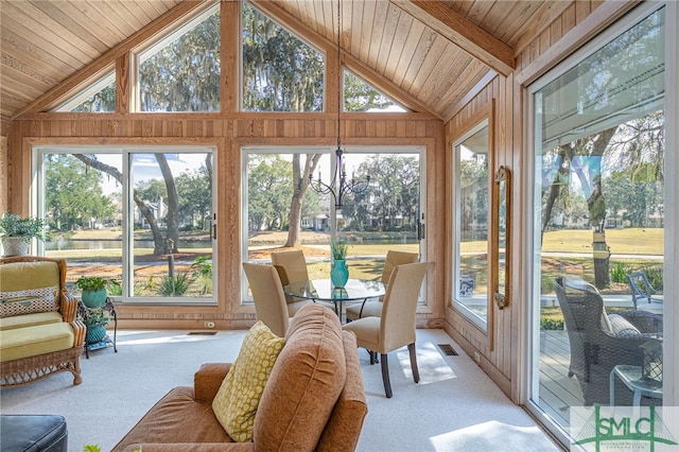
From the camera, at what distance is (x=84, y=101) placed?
4.60m

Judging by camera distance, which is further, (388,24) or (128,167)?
(128,167)

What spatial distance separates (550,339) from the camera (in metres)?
2.39

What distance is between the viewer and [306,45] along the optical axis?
183 inches

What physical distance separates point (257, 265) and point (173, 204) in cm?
224

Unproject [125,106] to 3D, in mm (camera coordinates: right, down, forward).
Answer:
(-2679, -1496, 4512)

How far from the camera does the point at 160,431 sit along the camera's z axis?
4.96 ft

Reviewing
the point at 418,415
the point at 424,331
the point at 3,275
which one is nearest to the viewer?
the point at 418,415

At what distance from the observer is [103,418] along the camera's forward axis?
2473 millimetres

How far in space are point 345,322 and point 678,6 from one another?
3.72 m

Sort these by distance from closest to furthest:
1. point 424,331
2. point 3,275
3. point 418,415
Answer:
1. point 418,415
2. point 3,275
3. point 424,331

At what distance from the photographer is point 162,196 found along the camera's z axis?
4.65m

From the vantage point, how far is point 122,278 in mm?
4598

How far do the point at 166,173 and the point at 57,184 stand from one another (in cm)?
143

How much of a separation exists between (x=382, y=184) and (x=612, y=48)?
9.76ft

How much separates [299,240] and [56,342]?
2.60 metres

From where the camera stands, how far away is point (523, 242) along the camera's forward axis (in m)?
2.62

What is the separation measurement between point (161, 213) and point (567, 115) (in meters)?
4.46

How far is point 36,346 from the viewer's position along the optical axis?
284 cm

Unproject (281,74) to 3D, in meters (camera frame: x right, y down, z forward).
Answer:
(-0.75, -1.95, 4.65)

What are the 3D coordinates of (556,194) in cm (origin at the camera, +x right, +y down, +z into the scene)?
(139, -20, 231)

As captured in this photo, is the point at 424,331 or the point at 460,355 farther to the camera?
the point at 424,331

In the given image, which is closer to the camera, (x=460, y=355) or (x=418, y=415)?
(x=418, y=415)
